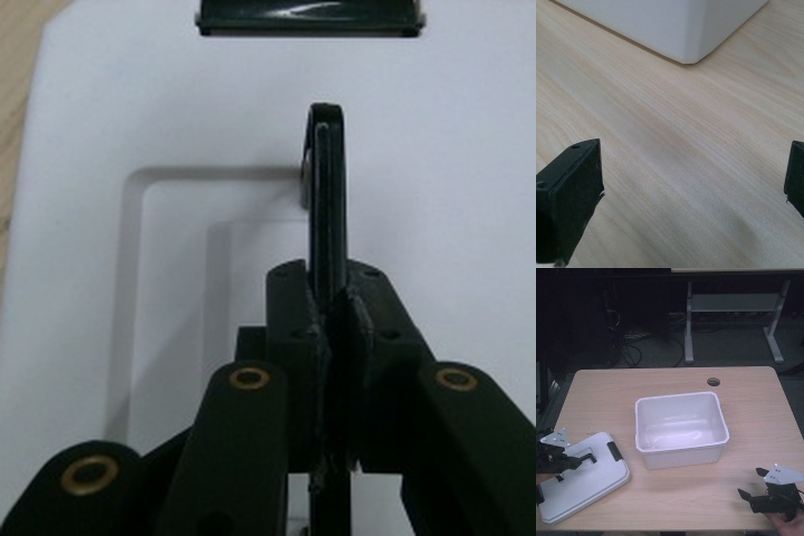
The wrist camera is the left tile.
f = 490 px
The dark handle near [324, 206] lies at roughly 3.8 inches from the camera.
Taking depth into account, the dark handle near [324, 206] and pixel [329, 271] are 0.5 inches apart.
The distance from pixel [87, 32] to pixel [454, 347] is 5.3 inches.
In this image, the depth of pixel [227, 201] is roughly 5.2 inches.
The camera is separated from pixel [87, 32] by 5.6 inches.
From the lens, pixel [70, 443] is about 4.3 inches away.
